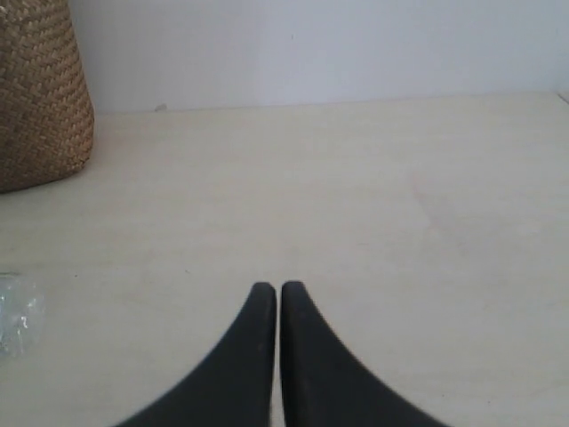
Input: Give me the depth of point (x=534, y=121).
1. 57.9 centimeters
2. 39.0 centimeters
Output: 1. 57.9 centimeters
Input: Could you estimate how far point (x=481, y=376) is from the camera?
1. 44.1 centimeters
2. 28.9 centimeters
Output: 2. 28.9 centimeters
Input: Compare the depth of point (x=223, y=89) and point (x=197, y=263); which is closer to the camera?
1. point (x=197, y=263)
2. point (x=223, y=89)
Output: 1. point (x=197, y=263)
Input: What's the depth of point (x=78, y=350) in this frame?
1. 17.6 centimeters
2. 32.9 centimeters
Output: 2. 32.9 centimeters
